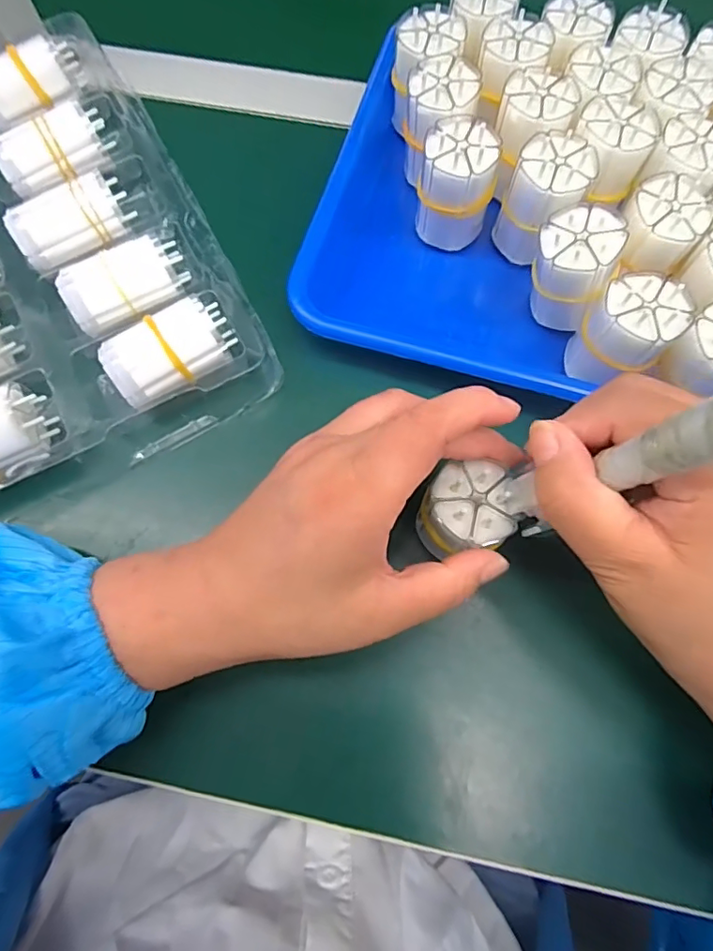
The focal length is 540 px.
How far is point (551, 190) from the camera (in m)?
0.27
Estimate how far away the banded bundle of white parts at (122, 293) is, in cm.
29.3
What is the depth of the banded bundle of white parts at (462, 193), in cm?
29.8
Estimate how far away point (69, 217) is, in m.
0.29
